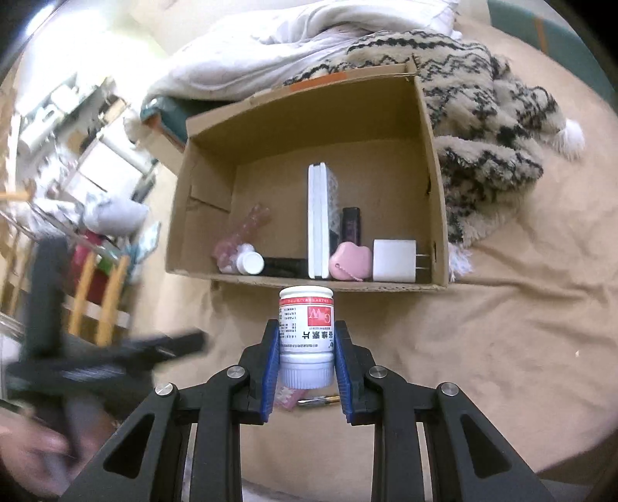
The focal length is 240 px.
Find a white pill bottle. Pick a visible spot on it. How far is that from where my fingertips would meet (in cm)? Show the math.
Where the fingertips would meet: pixel (309, 333), depth ~ 12.9 cm
White pill bottle: pixel (306, 336), depth ~ 10.2 cm
Ahead = object depth - fingertip depth = 10.2 - 12.9 = -2.7 cm
Right of the fingertips ~ -0.2 cm
Down from the fingertips ~ -0.6 cm
Straight-line distance = sqrt(ahead**2 + right**2 + down**2) = sqrt((-2.7)**2 + (-0.2)**2 + (-0.6)**2) = 2.8 cm
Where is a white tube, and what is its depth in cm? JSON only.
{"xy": [250, 263], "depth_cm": 25.5}
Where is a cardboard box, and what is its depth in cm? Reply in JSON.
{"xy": [435, 182], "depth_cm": 14.8}
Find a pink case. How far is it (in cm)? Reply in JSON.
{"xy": [350, 261], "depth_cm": 22.7}
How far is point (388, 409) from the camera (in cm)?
5.9
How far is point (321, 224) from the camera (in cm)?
23.1
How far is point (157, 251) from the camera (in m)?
1.33
